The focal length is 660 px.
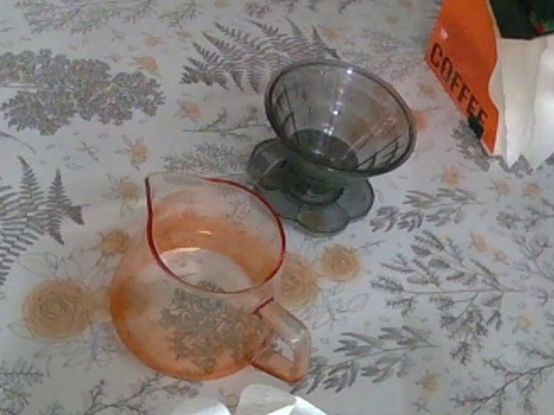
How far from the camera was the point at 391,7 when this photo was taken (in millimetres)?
671

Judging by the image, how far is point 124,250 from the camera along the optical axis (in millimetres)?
433

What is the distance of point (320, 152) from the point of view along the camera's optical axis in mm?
478

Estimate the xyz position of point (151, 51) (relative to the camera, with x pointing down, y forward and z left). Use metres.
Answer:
(-0.132, 0.547, 0.106)

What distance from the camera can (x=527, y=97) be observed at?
0.521 metres

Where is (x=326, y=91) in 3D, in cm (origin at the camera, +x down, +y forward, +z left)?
(-8.2, 45.7, -3.5)

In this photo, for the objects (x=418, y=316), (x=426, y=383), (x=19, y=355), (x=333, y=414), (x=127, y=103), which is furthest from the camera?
(x=127, y=103)

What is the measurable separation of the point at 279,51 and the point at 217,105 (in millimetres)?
96

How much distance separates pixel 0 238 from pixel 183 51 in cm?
22.7

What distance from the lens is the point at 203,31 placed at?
22.75 inches

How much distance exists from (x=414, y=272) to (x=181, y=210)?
18.2 centimetres

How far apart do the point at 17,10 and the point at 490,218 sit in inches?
16.70

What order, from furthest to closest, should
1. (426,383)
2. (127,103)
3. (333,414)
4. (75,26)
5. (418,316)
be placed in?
(75,26)
(127,103)
(418,316)
(426,383)
(333,414)

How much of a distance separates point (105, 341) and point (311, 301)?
0.440 feet

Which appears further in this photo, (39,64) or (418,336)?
(39,64)

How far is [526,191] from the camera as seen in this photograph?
1.828 ft

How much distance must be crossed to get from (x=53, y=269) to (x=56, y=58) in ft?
0.629

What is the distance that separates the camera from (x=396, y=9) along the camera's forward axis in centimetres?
67.3

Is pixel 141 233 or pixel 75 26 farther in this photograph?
pixel 75 26

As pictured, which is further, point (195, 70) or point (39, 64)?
point (195, 70)

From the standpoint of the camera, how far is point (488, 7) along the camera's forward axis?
1.670 feet

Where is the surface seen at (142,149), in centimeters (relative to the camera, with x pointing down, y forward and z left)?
(-4.3, 48.4, 9.9)

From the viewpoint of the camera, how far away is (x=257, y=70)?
1.857 ft
